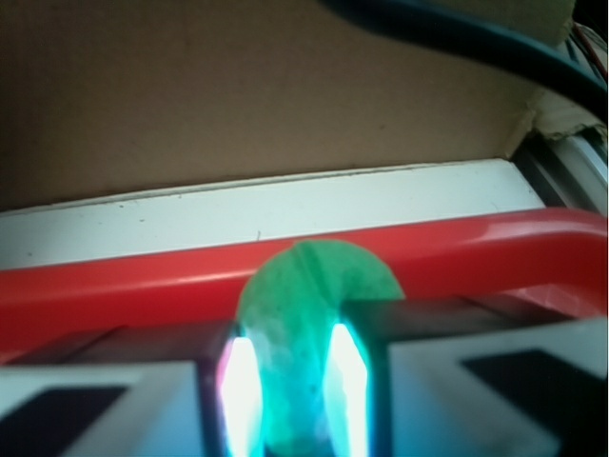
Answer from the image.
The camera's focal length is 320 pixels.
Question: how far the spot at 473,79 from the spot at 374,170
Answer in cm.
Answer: 4.9 cm.

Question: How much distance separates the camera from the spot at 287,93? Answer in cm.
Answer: 10.2 cm.

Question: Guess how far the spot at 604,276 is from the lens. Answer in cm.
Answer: 9.0 cm.

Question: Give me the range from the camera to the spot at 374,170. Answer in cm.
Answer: 13.4 cm.

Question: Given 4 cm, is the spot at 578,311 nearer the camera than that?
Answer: No.

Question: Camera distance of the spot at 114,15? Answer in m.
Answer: 0.075 m.

